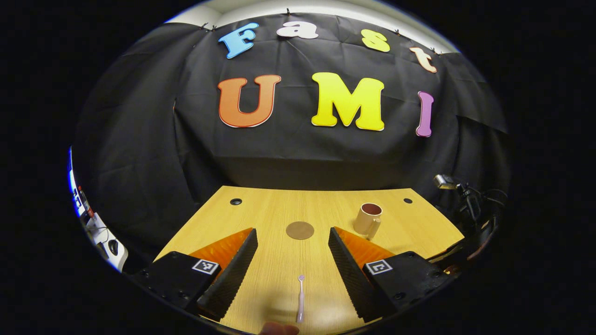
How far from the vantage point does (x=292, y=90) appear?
1.657ft

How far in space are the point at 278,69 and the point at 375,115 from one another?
46.7cm

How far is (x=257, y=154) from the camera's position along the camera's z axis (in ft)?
1.961

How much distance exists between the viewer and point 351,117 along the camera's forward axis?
540mm

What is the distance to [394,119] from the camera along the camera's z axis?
527mm

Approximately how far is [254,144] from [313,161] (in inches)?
10.05

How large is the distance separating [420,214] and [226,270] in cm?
65.7

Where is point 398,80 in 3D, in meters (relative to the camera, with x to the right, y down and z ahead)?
(0.477, -0.476, 0.451)

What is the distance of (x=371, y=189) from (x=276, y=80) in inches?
27.85

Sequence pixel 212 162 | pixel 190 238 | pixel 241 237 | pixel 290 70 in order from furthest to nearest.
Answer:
1. pixel 212 162
2. pixel 290 70
3. pixel 190 238
4. pixel 241 237

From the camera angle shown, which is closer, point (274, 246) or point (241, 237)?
point (241, 237)

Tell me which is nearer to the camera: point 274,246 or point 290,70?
point 274,246

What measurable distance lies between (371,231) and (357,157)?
0.370 meters

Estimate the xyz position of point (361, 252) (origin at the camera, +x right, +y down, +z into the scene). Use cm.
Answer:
(4.8, 7.2, 8.7)

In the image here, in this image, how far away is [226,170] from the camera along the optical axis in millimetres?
630

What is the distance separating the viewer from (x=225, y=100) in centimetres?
51.4

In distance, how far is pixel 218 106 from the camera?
1.718 feet

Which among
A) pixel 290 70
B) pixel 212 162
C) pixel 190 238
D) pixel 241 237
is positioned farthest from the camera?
pixel 212 162

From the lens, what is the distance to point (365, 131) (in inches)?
21.96

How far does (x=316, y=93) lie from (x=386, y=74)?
0.375 m

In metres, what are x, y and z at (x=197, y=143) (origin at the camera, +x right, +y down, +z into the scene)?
(-0.482, -0.142, 0.581)

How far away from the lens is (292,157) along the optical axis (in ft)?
1.968

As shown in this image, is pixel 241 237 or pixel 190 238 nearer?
pixel 241 237
